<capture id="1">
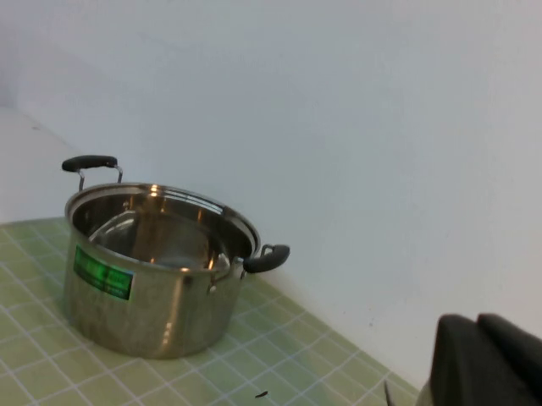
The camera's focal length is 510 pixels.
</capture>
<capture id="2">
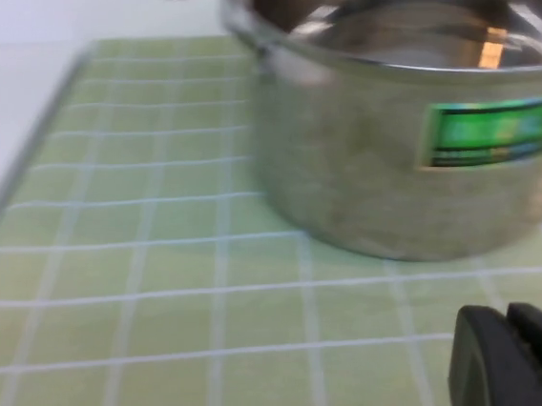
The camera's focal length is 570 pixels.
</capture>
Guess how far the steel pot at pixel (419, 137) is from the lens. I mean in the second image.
10.3 inches
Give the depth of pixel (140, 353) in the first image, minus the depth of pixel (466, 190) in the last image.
11.2 inches
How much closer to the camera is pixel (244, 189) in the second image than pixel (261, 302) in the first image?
14.3 inches
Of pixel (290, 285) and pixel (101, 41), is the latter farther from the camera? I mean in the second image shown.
Yep
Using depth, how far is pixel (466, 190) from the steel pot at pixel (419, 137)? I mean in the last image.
1.7 inches
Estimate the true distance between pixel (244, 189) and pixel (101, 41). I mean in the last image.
11.1 inches
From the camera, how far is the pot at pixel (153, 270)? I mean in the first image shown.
20.5 inches
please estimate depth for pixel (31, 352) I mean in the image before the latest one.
20.7 inches
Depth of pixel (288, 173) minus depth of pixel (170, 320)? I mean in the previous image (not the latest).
8.2 inches
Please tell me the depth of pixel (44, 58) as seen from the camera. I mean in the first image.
45.4 inches
